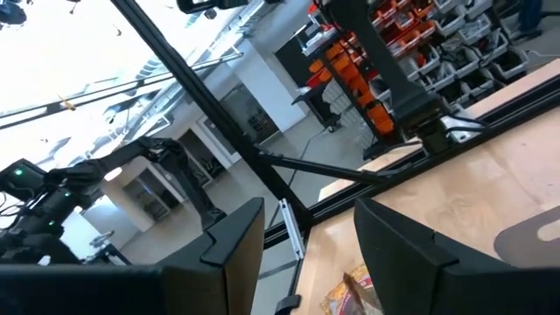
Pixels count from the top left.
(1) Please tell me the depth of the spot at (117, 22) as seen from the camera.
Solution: 3.29 m
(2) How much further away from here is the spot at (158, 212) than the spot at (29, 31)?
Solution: 2.92 m
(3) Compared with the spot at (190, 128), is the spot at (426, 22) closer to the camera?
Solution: Yes
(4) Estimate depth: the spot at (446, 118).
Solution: 0.61 m
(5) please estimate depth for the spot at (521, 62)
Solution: 1.77 m
